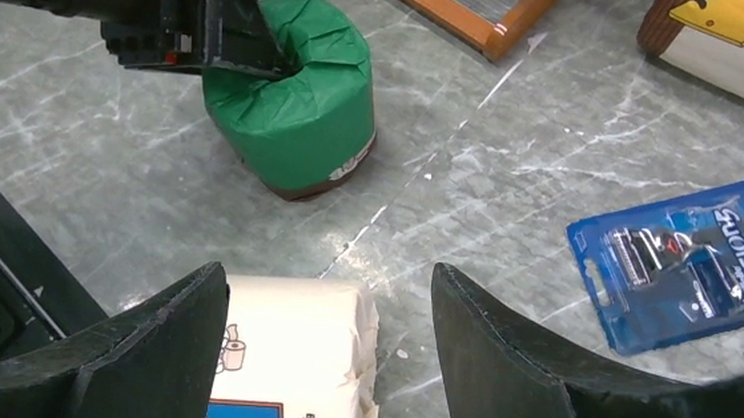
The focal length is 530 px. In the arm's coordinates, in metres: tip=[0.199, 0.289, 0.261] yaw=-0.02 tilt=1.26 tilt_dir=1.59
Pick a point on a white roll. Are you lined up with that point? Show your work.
White roll: pixel (292, 406)
Going straight down, the gripper lands at: (373, 354)
Offset right in the image: about -0.040 m
Offset up in the image: about -0.032 m
Image right, in the arm's axes = (cos(yaw), sin(yaw)) = (cos(-0.02), sin(-0.02)) = (1.000, -0.020)
Image up, in the arm's axes = (-sin(yaw), cos(yaw)) = (0.020, 1.000)
Move = offset right * image right + offset up * image up = -0.040 * (1.000, -0.020) + (-0.032) * (0.020, 1.000) = (-0.041, -0.031) m
Target = tip + move = (0.199, 0.289) + (-0.041, -0.031) = (0.158, 0.258) m
Length of the move = sqrt((-0.041)^2 + (-0.031)^2) = 0.051 m
Lined up (within 0.02 m)? 0.051 >= 0.02, so no
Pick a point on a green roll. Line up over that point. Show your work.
Green roll: pixel (301, 131)
Going straight down, the gripper lands at: (373, 354)
Offset right in the image: about -0.042 m
Offset up in the image: about 0.134 m
Image right, in the arm's axes = (cos(yaw), sin(yaw)) = (cos(-0.02), sin(-0.02)) = (1.000, -0.020)
Image up, in the arm's axes = (-sin(yaw), cos(yaw)) = (0.020, 1.000)
Move = offset right * image right + offset up * image up = -0.042 * (1.000, -0.020) + 0.134 * (0.020, 1.000) = (-0.039, 0.135) m
Target = tip + move = (0.199, 0.289) + (-0.039, 0.135) = (0.160, 0.424) m
Length of the move = sqrt((-0.039)^2 + 0.135^2) = 0.141 m
Already lined up (within 0.02 m)? 0.141 >= 0.02, so no
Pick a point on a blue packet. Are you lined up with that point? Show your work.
Blue packet: pixel (671, 268)
Going straight down, the gripper lands at: (373, 354)
Offset right in the image: about 0.212 m
Offset up in the image: about 0.064 m
Image right, in the arm's axes = (cos(yaw), sin(yaw)) = (cos(-0.02), sin(-0.02)) = (1.000, -0.020)
Image up, in the arm's axes = (-sin(yaw), cos(yaw)) = (0.020, 1.000)
Move = offset right * image right + offset up * image up = 0.212 * (1.000, -0.020) + 0.064 * (0.020, 1.000) = (0.213, 0.060) m
Target = tip + move = (0.199, 0.289) + (0.213, 0.060) = (0.412, 0.349) m
Length of the move = sqrt(0.213^2 + 0.060^2) = 0.221 m
Lined up (within 0.02 m)? 0.221 >= 0.02, so no
